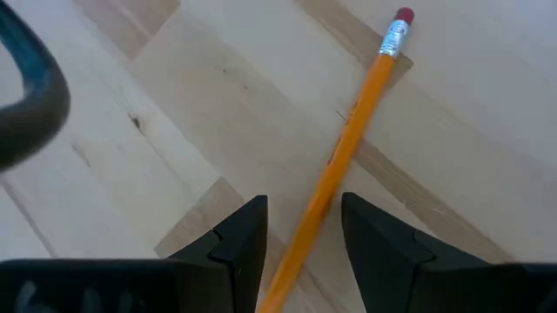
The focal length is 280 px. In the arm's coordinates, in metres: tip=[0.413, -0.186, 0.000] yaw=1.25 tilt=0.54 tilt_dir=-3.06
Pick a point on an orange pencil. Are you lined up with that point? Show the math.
Orange pencil: at (291, 264)
Spot straight below the gripper: (306, 208)
Error right in the image ≈ -0.006 m
Error up in the image ≈ -0.021 m
Image right, in the arm's axes = (cos(yaw), sin(yaw)) = (cos(1.25), sin(1.25)) = (0.315, 0.949)
Image up, in the arm's axes = (-sin(yaw), cos(yaw)) = (-0.949, 0.315)
Move = error right × image right + error up × image up = -0.006 × (0.315, 0.949) + (-0.021) × (-0.949, 0.315) = (0.018, -0.012) m
Goal = tip + move = (0.413, -0.186) + (0.018, -0.012) = (0.431, -0.198) m
Length of the move = √(0.018² + (-0.012)²) = 0.022 m
Lined up (within 0.02 m)? 0.022 ≥ 0.02, so no
